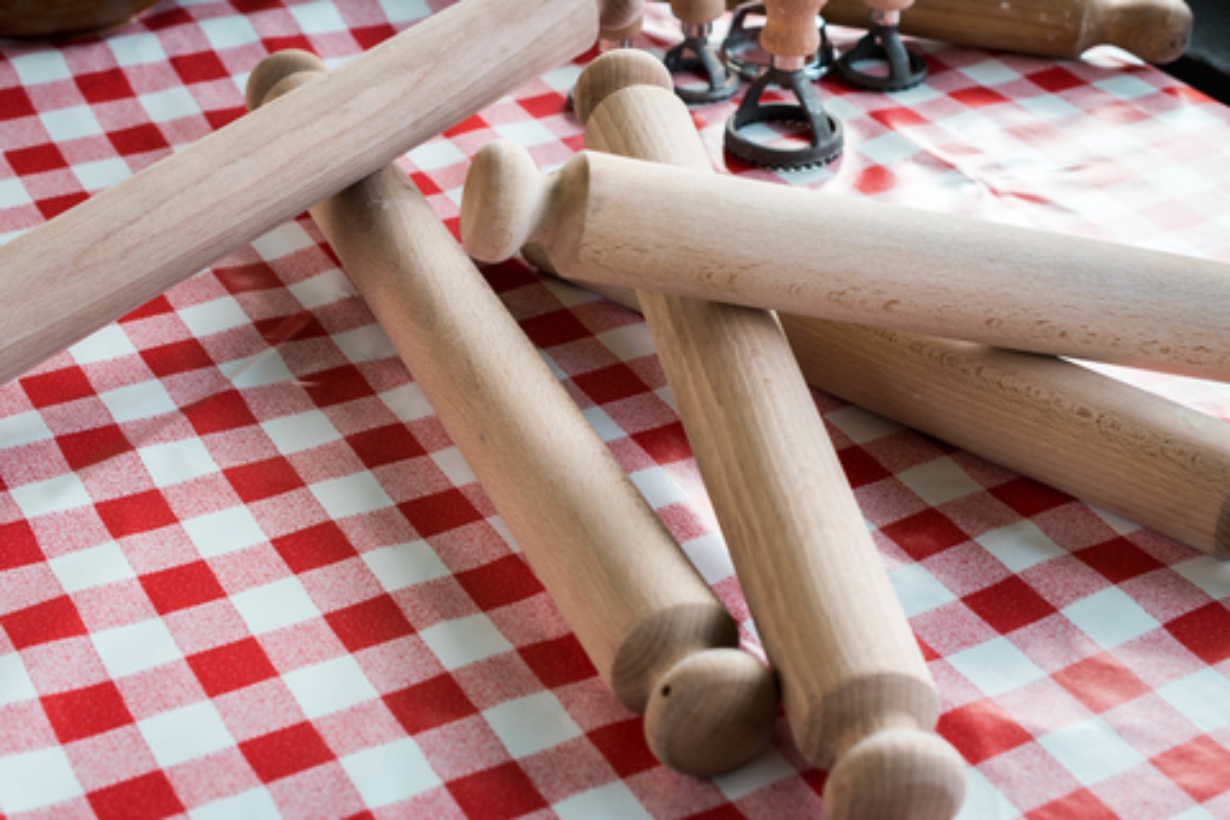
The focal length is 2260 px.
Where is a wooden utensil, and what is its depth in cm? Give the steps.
Pixel: (547, 472)
Opposite edges: (270, 57), (746, 759)
Apparent size = sqrt((746 - 270)^2 + (759 - 57)^2) = 848 px
Real size ≈ 30.4 cm
Depth = focal length * real size / apparent size = 2260 * 30.4 / 848 = 81.0 cm
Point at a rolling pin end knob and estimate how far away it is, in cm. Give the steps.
Pixel: (711, 711)
Opposite edges: (654, 754), (772, 672)
Apparent size = sqrt((772 - 654)^2 + (754 - 672)^2) = 144 px
Real size ≈ 4.7 cm
Depth = focal length * real size / apparent size = 2260 * 4.7 / 144 = 73.8 cm
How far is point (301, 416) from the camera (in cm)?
93.0
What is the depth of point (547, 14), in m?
1.031
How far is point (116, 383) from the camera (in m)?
0.950
